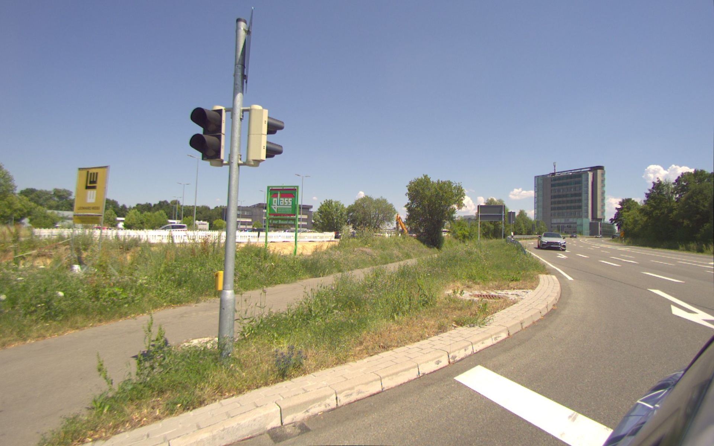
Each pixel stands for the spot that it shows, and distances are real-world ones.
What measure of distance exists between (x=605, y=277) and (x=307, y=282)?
9479mm

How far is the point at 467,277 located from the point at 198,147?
7.82m

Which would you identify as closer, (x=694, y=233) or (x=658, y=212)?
(x=694, y=233)

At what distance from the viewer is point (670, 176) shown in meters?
55.2

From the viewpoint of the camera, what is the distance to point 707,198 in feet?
146

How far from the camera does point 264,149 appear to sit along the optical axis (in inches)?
155

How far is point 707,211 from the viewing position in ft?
146

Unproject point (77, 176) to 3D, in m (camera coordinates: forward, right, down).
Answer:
(9.87, -7.34, -1.09)

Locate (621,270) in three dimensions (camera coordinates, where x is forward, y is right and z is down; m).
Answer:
(14.03, 10.24, 1.89)

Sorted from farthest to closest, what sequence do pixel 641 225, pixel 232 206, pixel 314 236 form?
pixel 641 225 → pixel 314 236 → pixel 232 206

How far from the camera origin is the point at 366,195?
76.2m

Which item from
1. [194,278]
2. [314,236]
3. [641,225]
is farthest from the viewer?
[641,225]

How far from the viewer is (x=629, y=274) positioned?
41.8ft

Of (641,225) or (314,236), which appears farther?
(641,225)

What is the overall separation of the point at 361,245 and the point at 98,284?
17.4 meters

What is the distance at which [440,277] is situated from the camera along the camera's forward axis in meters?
9.54

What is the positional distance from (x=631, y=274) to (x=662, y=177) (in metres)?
58.7

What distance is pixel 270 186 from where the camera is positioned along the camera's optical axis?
17766mm

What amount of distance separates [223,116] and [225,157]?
0.42 metres

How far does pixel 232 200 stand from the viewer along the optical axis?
3.97m

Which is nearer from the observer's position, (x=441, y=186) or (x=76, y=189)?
(x=76, y=189)

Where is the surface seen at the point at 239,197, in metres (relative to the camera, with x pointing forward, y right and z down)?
(4.00, -1.22, -0.22)

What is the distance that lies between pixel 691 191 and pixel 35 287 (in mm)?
62417
